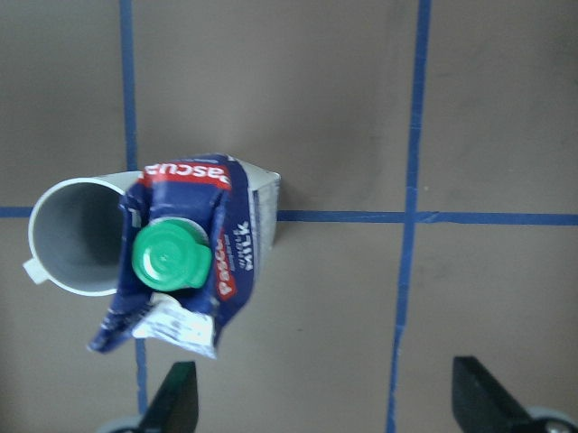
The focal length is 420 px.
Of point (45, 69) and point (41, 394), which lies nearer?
point (45, 69)

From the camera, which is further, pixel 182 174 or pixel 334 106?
pixel 334 106

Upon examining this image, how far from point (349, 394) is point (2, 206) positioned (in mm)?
368

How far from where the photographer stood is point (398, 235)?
1.218 ft

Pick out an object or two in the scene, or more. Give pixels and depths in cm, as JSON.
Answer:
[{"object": "milk", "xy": [190, 253], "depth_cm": 17.8}]

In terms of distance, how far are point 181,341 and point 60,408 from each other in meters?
0.337

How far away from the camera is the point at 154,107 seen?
35.8 cm

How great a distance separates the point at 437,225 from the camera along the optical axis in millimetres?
368

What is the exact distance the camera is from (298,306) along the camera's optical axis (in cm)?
38.8

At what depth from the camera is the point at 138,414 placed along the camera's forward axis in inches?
16.42

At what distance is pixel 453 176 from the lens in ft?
1.179

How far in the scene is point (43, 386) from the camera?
0.416 metres

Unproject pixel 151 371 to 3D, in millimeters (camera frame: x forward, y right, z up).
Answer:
(407, -135, -150)

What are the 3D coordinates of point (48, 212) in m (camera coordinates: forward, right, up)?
(0.286, -0.165, 0.003)

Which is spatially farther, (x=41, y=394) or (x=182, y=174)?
(x=41, y=394)

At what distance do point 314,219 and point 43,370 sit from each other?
30.6cm

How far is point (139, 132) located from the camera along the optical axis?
14.27 inches

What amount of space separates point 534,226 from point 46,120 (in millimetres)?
434
